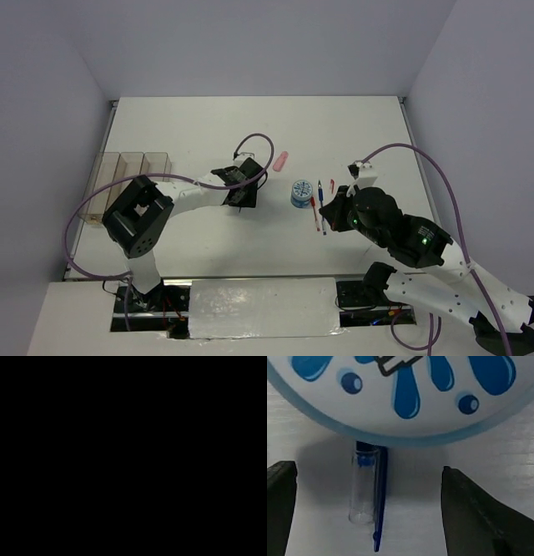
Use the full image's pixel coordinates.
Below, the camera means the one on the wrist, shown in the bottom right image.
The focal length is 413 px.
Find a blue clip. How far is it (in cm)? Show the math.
Position in the image: (363, 504)
Edge pixels: (350, 494), (385, 498)
Span in pixels = √((385 - 350)² + (498 - 494)²) = 35 px
Actual span ≈ 1.3 cm
Depth = focal length · actual span / span in pixels = 413 · 1.3 / 35 = 15.3 cm
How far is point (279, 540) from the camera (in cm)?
12.9
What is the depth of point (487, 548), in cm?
8.1
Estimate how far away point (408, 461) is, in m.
0.154
